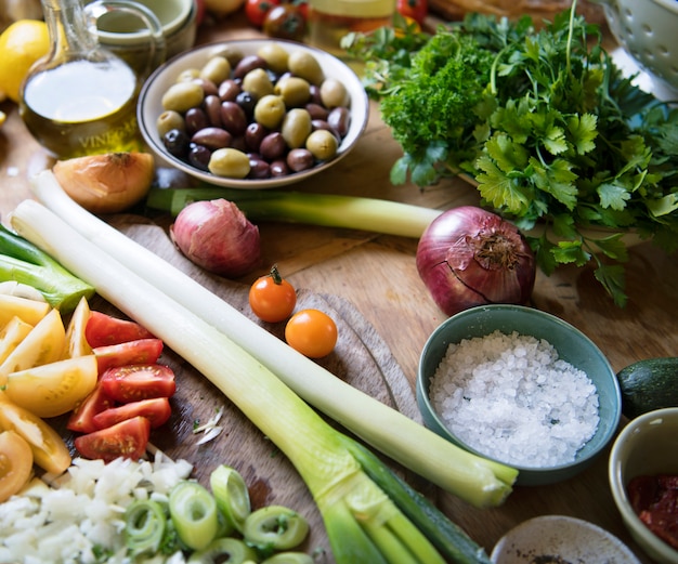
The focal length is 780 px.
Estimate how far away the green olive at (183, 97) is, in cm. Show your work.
Endpoints: (162, 97), (204, 97)
True span ~ 3.0 cm
Span in the image = 204 - 162 = 42 px
Depth = focal length * true span / span in the image = 780 * 3.0 / 42 = 55.7 cm
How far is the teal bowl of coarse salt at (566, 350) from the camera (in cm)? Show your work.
Endpoints: (415, 395), (621, 395)
True span ~ 11.7 cm
Span in the image = 621 - 415 = 206 px
Depth = focal length * true span / span in the image = 780 * 11.7 / 206 = 44.3 cm
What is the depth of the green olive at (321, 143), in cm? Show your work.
Endpoints: (305, 144), (338, 144)
True span ~ 2.3 cm
Span in the image = 338 - 305 = 33 px
Depth = focal length * true span / span in the image = 780 * 2.3 / 33 = 54.4 cm
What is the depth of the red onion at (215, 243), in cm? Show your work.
Endpoints: (170, 236), (260, 236)
True span ~ 5.8 cm
Span in the image = 260 - 170 = 90 px
Depth = focal length * true span / span in the image = 780 * 5.8 / 90 = 50.3 cm
